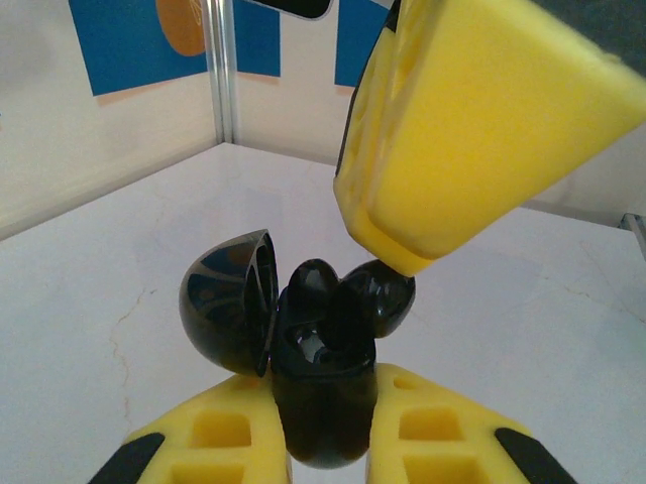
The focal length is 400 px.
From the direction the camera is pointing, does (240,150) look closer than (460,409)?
No

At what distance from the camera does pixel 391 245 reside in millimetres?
63

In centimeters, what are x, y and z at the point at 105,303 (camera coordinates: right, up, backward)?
(-21.4, -6.2, -38.6)

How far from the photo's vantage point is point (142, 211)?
1.786ft

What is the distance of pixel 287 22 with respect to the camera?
693mm

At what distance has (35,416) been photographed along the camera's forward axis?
28.2 centimetres

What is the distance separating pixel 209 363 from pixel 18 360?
15.7 cm

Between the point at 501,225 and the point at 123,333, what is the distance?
480mm

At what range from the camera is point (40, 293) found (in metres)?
0.39

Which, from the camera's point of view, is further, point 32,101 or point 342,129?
point 342,129

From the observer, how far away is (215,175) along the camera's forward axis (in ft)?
2.15

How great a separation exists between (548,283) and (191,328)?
18.15 inches

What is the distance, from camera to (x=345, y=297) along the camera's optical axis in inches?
3.17

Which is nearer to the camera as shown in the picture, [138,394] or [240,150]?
[138,394]

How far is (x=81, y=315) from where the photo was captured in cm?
37.0

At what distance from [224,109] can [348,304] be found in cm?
80.4

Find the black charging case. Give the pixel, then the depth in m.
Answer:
(321,429), 0.070 m

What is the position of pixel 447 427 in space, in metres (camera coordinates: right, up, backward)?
(0.021, -0.032, -0.067)
